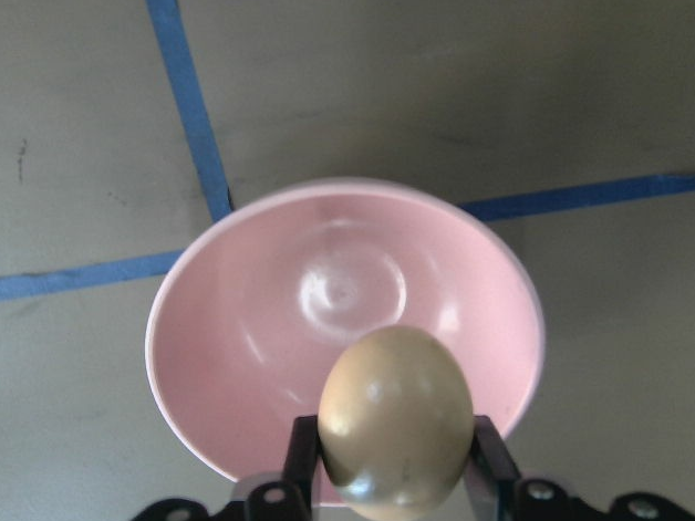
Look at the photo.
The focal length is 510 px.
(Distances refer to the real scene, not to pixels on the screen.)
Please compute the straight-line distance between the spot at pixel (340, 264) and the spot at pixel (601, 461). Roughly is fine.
The real-world distance between the spot at pixel (340, 264) and the spot at pixel (601, 461) is approximately 7 inches.
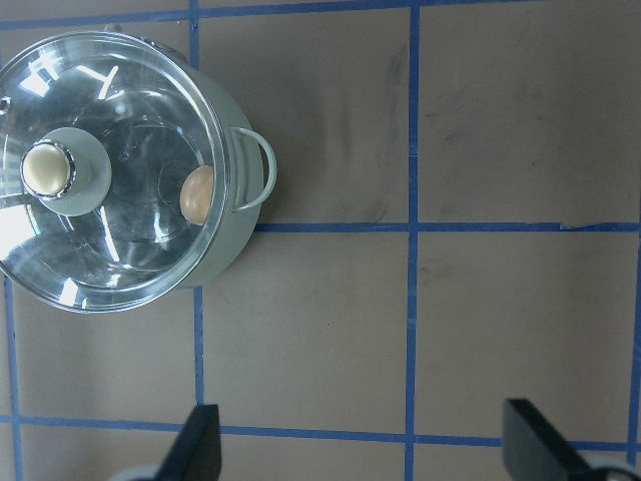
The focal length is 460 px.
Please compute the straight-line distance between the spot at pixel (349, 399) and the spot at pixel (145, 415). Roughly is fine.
The real-world distance between the spot at pixel (349, 399) and the spot at pixel (145, 415) is approximately 10 inches.
